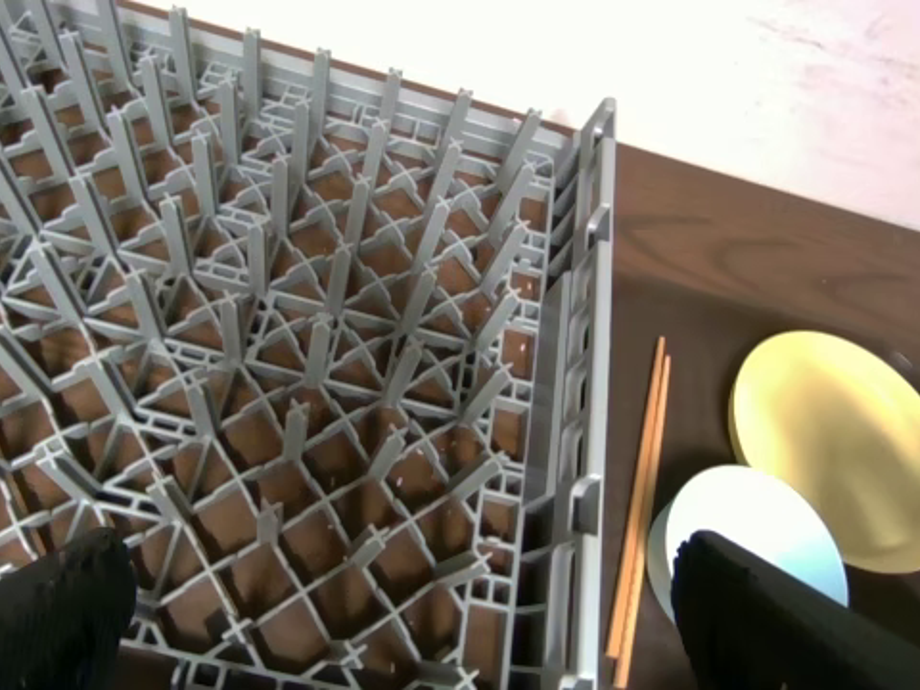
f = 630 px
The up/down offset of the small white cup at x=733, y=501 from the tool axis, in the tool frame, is 20 centimeters down.
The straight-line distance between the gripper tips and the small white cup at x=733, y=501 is 38 centimeters.
